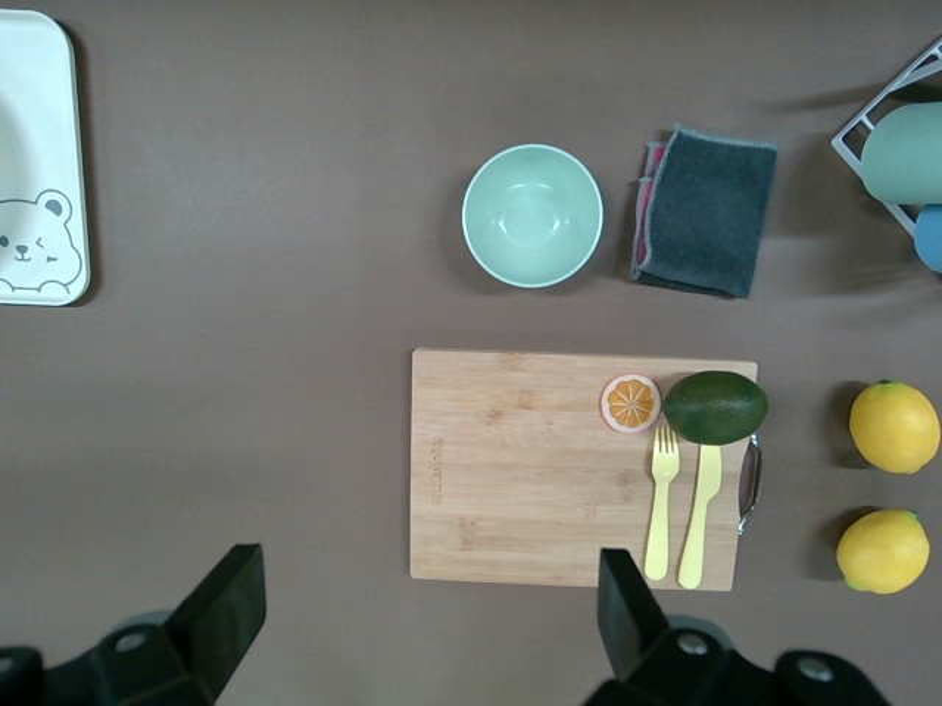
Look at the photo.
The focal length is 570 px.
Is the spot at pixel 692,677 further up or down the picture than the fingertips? In the picture, the spot at pixel 692,677 appears further down.
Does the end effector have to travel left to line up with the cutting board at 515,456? No.
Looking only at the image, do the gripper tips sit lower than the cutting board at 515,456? Yes.
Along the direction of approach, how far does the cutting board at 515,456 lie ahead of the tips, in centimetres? Around 38.6 centimetres forward.
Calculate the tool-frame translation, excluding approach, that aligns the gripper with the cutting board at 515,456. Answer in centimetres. You'd move 5.5 centimetres right and 8.5 centimetres down.
